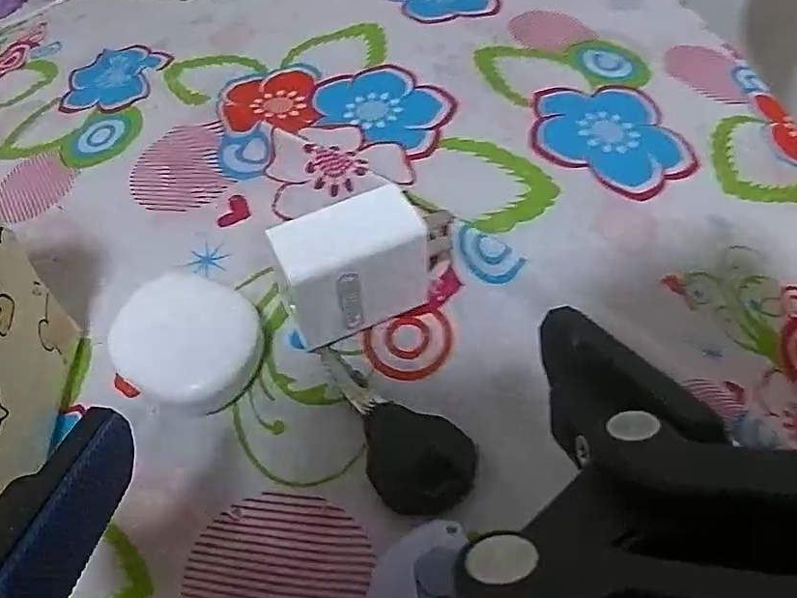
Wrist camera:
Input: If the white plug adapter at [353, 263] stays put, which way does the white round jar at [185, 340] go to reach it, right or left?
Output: Right
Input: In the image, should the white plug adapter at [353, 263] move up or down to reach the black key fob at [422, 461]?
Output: Down
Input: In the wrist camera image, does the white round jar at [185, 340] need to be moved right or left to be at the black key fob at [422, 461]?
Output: Right
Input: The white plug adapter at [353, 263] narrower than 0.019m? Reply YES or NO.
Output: NO
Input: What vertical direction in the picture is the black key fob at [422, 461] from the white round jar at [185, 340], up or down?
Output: Down
